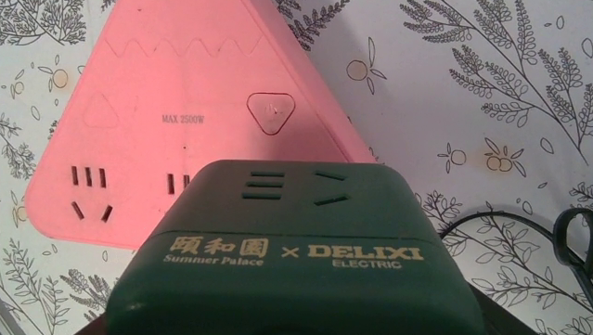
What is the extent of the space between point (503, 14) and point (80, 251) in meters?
0.213

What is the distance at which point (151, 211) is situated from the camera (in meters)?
0.148

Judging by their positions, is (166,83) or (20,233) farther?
(20,233)

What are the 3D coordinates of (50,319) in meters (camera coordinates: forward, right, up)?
(0.200, -0.125, -0.077)

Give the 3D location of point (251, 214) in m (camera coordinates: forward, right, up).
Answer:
(0.078, -0.009, -0.009)

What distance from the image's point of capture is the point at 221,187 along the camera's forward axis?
0.091 metres

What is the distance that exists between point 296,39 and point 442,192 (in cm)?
8.3

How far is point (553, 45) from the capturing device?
0.144 m

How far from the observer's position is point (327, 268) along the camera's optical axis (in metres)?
0.061

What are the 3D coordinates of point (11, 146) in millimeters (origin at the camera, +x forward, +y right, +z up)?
(200, -147, 11)

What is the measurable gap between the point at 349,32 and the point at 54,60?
0.473 ft

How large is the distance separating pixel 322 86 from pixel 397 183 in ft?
0.209

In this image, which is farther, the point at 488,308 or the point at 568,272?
the point at 568,272

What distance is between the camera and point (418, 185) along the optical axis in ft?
0.514

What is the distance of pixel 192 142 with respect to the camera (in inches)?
5.42

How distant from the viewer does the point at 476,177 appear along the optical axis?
0.499 feet

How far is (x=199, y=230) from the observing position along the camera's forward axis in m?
0.072

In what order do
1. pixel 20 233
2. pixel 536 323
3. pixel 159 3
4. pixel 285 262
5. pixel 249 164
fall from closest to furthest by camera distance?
pixel 285 262 → pixel 249 164 → pixel 159 3 → pixel 536 323 → pixel 20 233

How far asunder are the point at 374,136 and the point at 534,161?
5.9 cm

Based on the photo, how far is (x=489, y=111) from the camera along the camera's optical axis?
0.150 metres

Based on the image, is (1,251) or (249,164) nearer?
(249,164)

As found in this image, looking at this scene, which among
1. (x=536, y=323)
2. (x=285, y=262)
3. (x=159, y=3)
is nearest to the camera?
(x=285, y=262)
